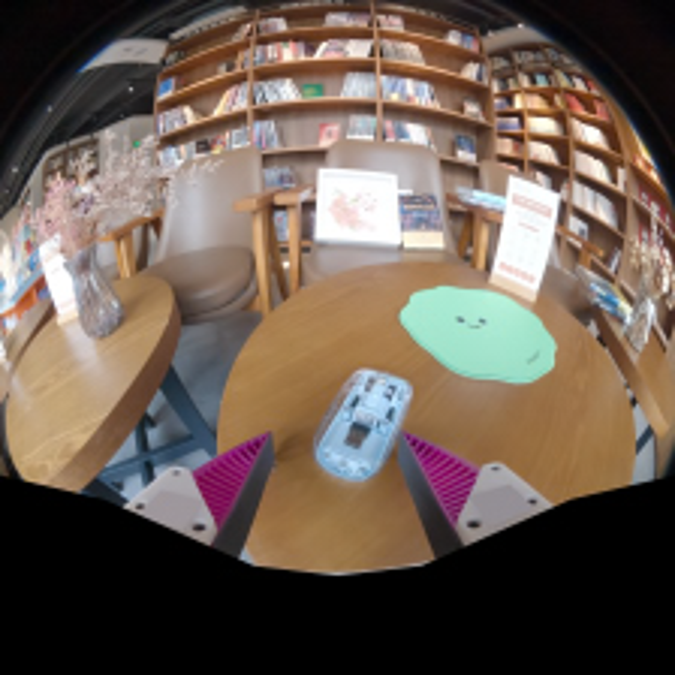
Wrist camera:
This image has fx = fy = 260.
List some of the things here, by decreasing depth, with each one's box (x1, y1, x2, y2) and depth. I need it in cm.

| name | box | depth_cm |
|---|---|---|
| book | [319, 124, 341, 148] | 154.9 |
| book | [455, 133, 476, 163] | 142.4 |
| brown leather chair | [105, 148, 286, 322] | 86.8 |
| brown leather chair | [274, 139, 461, 292] | 84.8 |
| white sign card | [313, 169, 401, 247] | 84.7 |
| book | [398, 193, 443, 250] | 84.6 |
| white sign card | [491, 178, 560, 301] | 36.3 |
| green mouse pad | [401, 286, 557, 383] | 31.9 |

